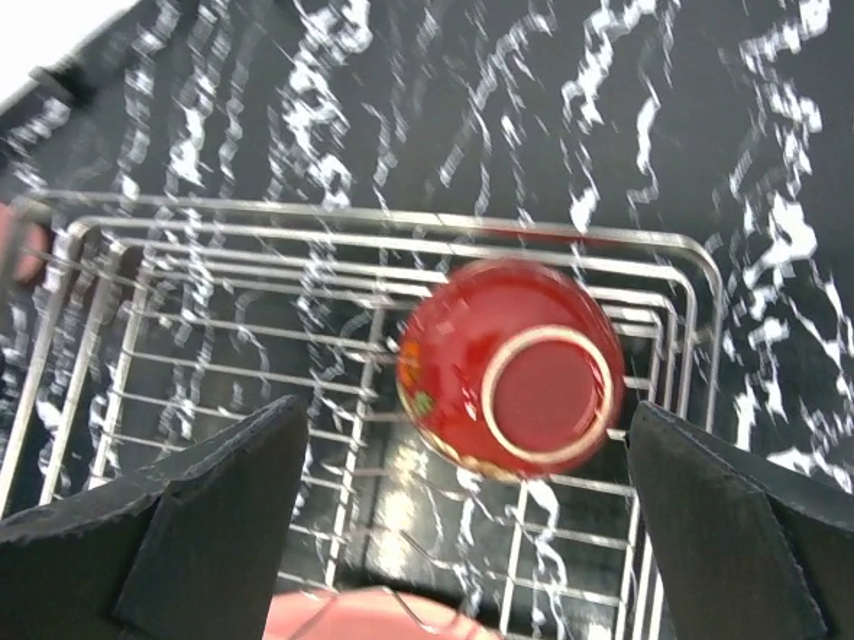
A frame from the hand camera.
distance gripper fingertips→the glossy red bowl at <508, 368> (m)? roughly 0.093 meters
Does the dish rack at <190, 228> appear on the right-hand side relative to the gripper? no
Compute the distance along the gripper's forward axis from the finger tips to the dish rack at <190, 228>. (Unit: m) roughly 0.273 meters
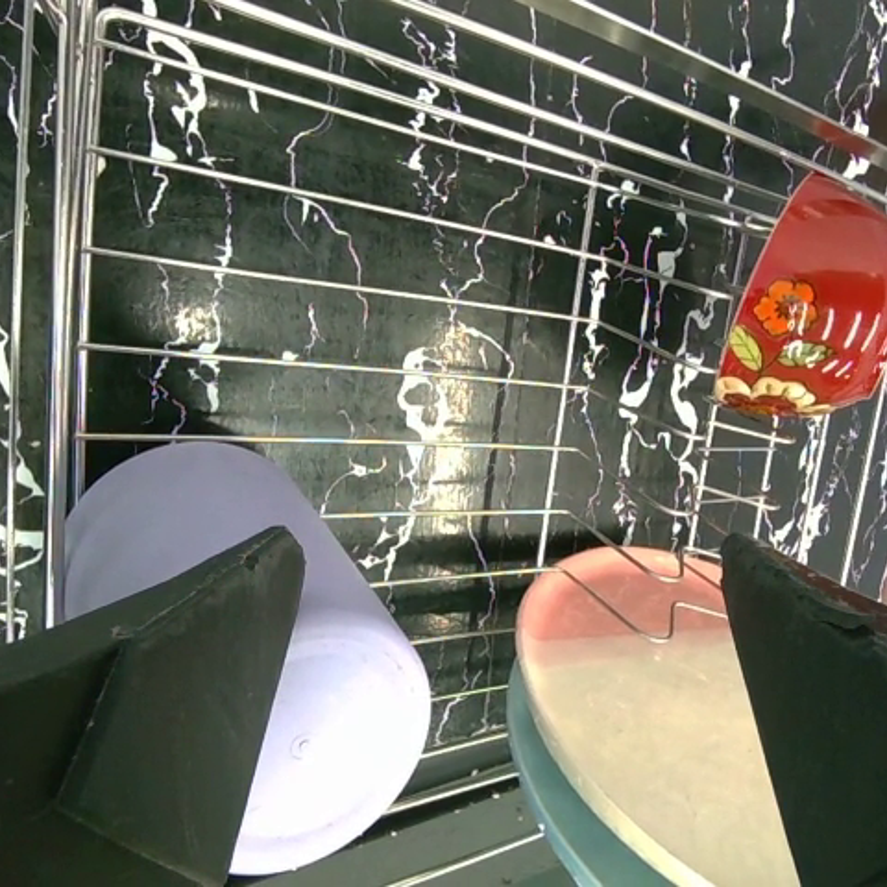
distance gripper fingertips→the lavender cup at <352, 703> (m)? roughly 0.051 meters
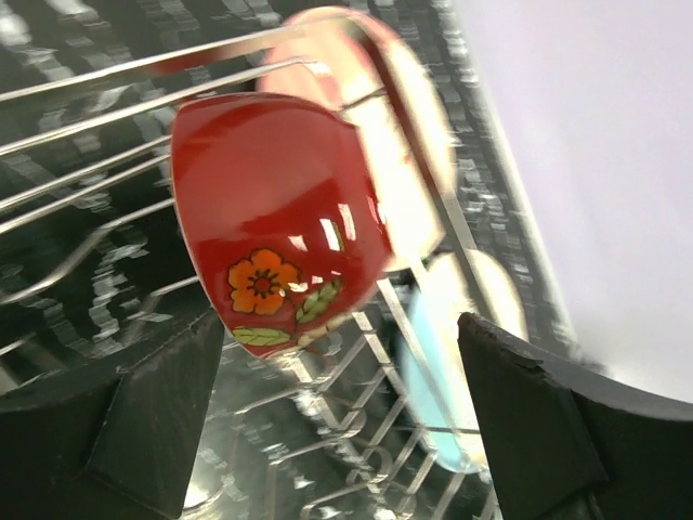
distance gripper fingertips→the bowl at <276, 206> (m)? roughly 0.049 meters
